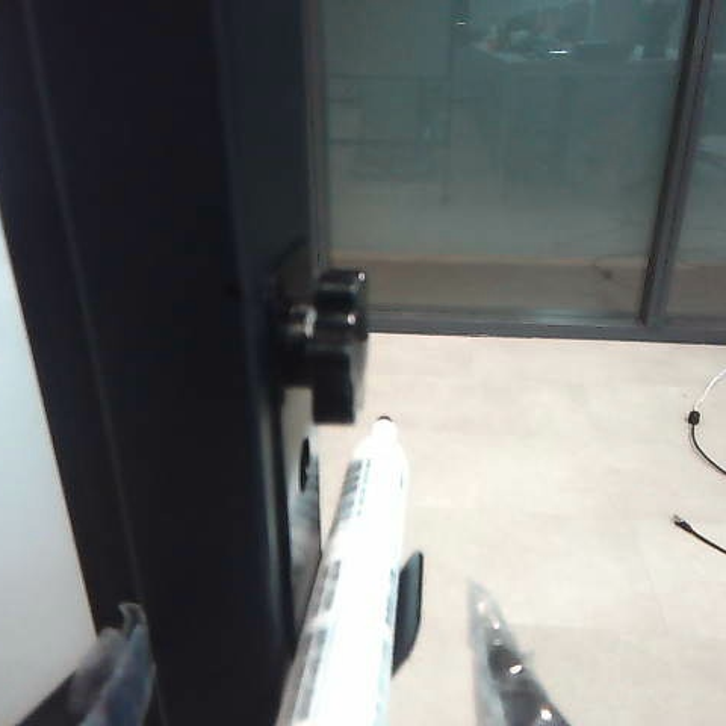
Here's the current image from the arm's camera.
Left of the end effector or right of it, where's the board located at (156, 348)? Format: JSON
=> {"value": "left"}
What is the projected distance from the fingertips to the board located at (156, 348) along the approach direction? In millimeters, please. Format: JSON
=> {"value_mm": 7}
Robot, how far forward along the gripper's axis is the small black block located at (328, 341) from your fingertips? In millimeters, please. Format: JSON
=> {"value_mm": 16}
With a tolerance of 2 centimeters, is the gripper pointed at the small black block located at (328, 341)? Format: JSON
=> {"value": false}
